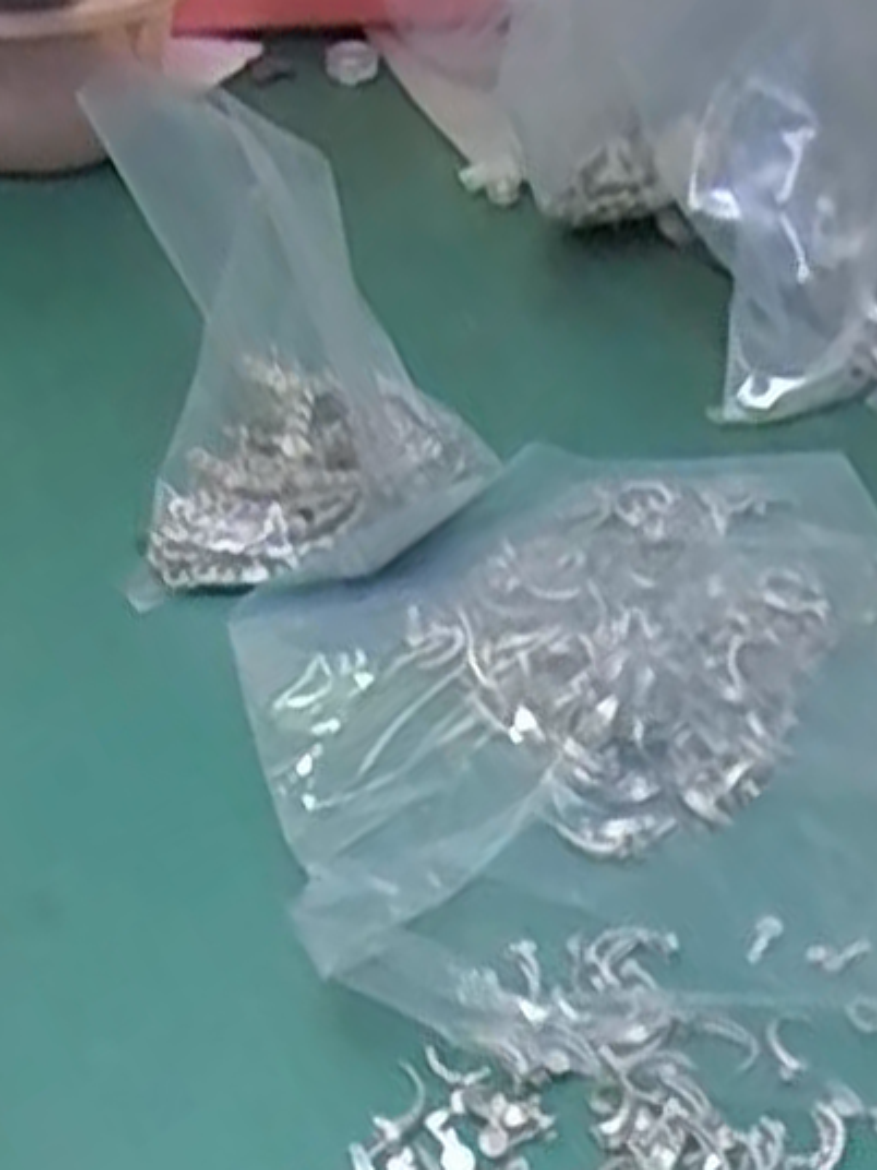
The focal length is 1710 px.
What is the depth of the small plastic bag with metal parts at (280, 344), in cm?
53.6
